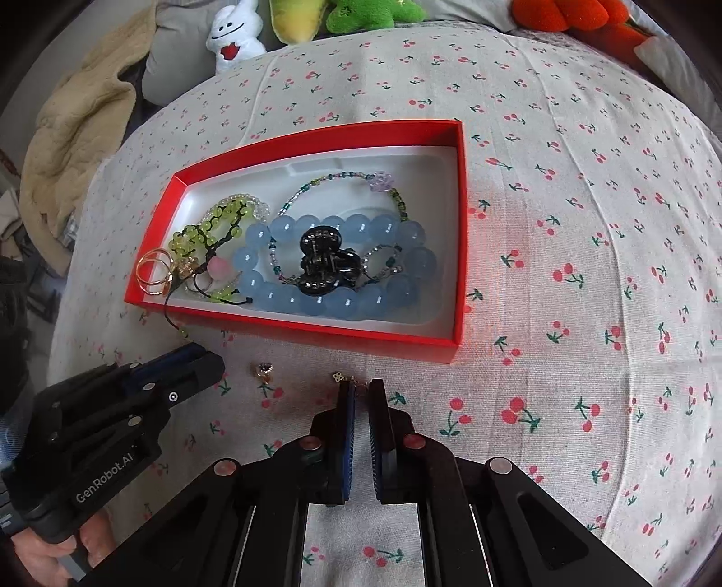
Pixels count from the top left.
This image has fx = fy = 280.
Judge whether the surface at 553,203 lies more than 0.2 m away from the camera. No
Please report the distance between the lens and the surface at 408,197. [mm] 104 mm
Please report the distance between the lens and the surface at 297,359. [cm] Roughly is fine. 14 cm
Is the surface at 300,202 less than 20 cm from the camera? Yes
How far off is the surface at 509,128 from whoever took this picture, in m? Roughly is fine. 0.16 m
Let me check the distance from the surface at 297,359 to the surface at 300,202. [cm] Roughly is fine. 8 cm
